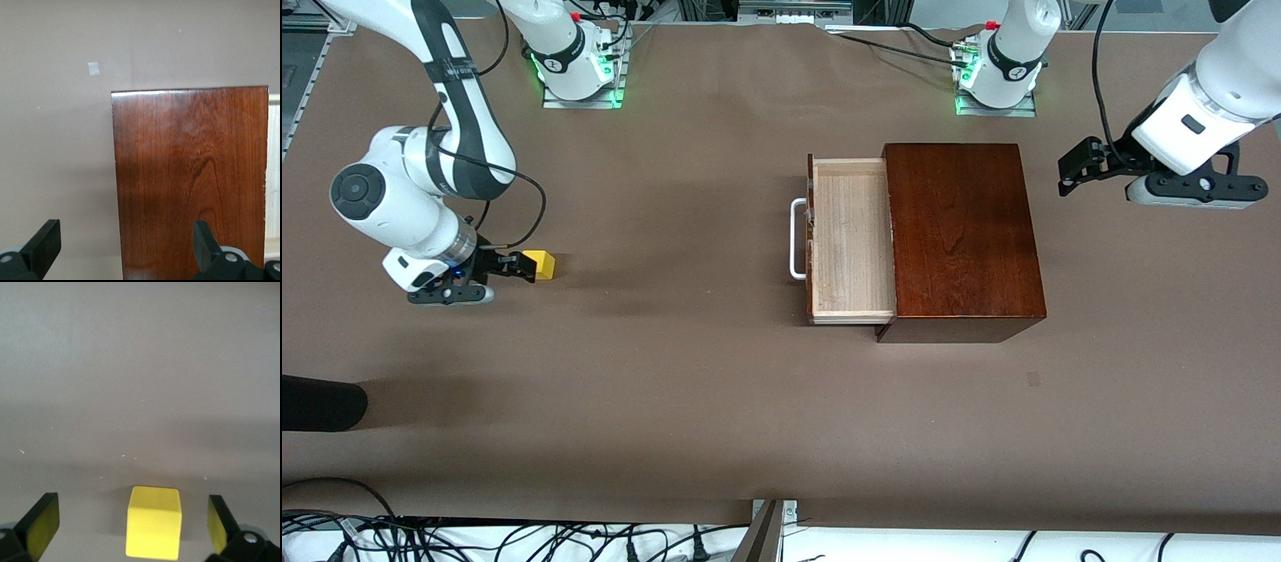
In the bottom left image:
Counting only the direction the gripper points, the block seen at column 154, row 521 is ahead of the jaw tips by 0.055 m.
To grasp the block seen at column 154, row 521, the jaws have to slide right.
